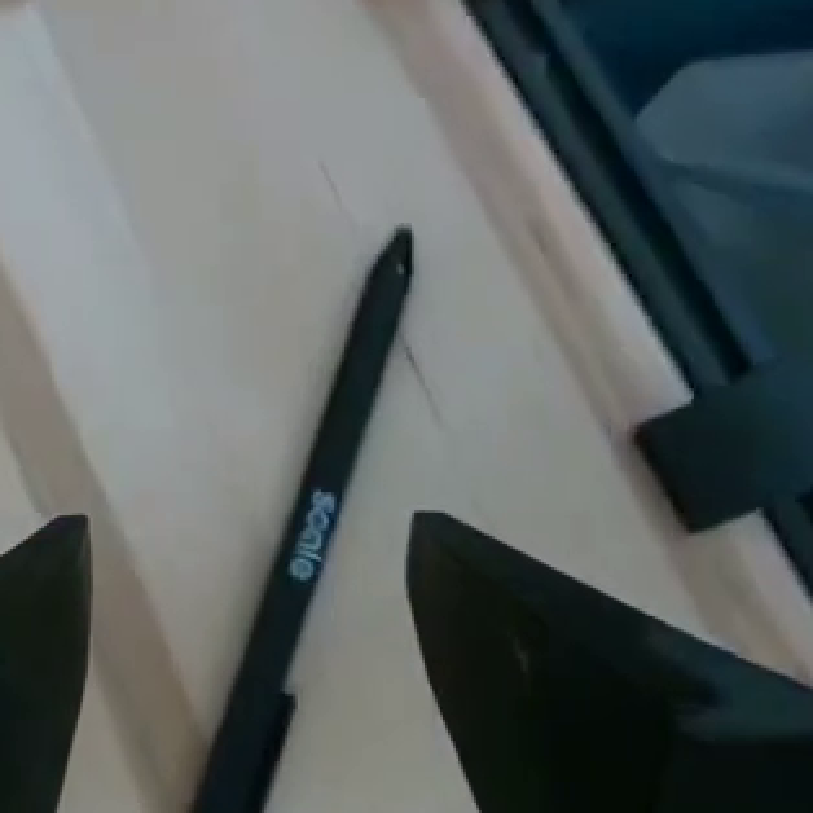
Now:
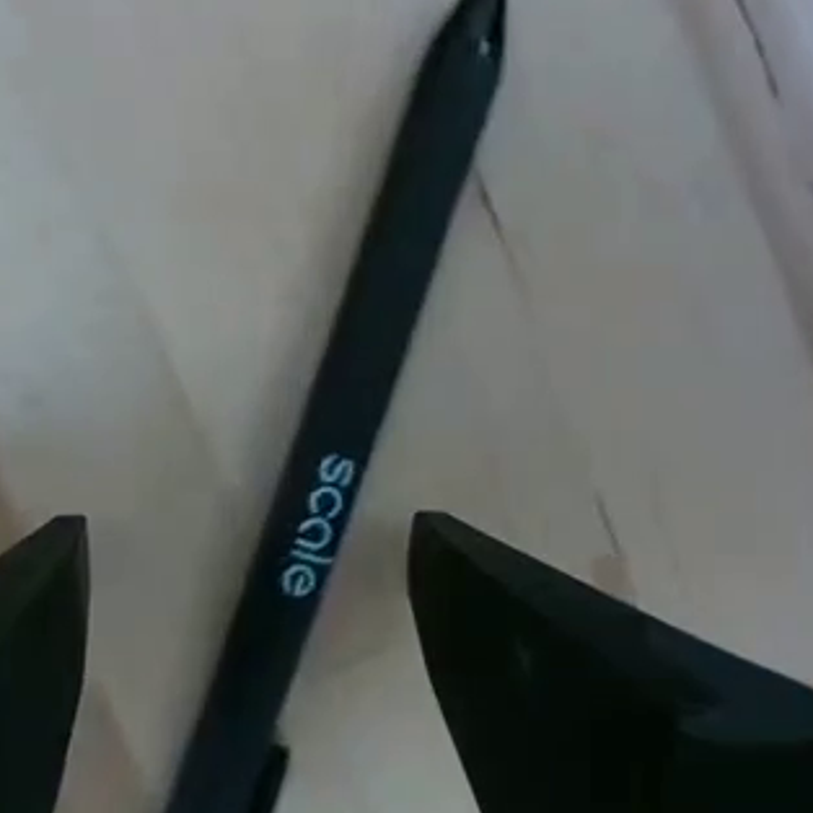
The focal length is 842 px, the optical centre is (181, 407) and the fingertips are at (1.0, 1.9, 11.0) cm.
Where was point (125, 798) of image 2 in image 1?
[183, 729]
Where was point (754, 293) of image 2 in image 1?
[572, 412]
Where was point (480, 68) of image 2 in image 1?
[398, 279]
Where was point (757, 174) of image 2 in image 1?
[566, 345]
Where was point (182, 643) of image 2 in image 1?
[228, 614]
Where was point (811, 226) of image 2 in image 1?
[602, 376]
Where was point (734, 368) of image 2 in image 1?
[565, 456]
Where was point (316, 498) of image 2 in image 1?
[311, 516]
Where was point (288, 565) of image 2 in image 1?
[294, 558]
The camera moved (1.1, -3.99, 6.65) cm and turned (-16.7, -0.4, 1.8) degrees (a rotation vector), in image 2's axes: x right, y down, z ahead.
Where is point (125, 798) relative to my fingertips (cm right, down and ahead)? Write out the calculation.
Same point in image 1: (183, 729)
Lens distortion: small
Without the rotation = (183, 729) rotated by (16.7, 0.4, -1.8) degrees = (194, 469)
Disparity in y = 469 - 798 = -329 px
Pixels from centre = 469 - 407 = 62 px
Depth = (focal length * move down - pixels from centre * move ahead) / disparity = (842 * (-3.99) - 62 * 6.65) / (-329) = (-3359.58 - 412.3) / (-329) = -3771.88 / (-329) = 11.5 cm
Right of the camera = (x - centre x) * depth / focal length = (125 - 181) * 11.5 / 842 = -0.8 cm
Down from the camera = (y - centre y) * depth / focal length = (798 - 407) * 11.5 / 842 = 5.3 cm
From the fingertips = (right, down, depth) - fingertips = (-0.8, 5.3, 11.5) - (1.0, 1.9, 11.0) = (-1.8, 3.4, 0.5) cm
Between the fingers? no
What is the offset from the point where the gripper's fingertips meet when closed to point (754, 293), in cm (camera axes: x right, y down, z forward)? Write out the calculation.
Same point in image 1: (572, 412)
Lens distortion: small
Without the rotation = (572, 412) rotated by (16.7, 0.4, -1.8) degrees = (593, 146)
Disparity in x = 593 - 754 = -161 px
Pixels from centre = 593 - 181 = 412 px
Depth = (focal length * move right - pixels from centre * move ahead) / disparity = (842 * 1.1 - 412 * 6.65) / (-161) = (926.2 - 2739.8) / (-161) = -1813.6 / (-161) = 11.3 cm
Right of the camera = (x - centre x) * depth / focal length = (754 - 181) * 11.3 / 842 = 7.7 cm
Down from the camera = (y - centre y) * depth / focal length = (293 - 407) * 11.3 / 842 = -1.5 cm
From the fingertips = (right, down, depth) - fingertips = (7.7, -1.5, 11.3) - (1.0, 1.9, 11.0) = (6.7, -3.4, 0.3) cm
Between the fingers? no
